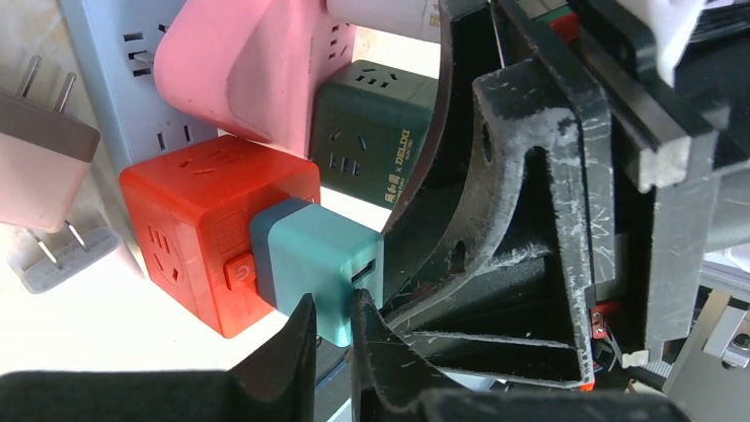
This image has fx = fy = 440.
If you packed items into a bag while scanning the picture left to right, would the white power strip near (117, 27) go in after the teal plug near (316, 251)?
No.
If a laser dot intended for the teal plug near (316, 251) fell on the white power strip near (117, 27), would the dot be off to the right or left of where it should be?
Left.
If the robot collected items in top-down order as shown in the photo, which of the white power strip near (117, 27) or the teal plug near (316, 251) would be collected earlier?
The white power strip.
